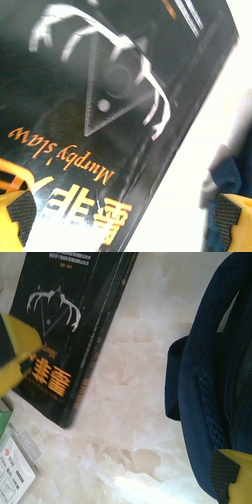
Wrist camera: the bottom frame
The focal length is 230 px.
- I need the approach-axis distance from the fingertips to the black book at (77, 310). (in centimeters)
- Approx. 17.9 cm
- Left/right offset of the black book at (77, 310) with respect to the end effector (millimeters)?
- Left by 24 mm
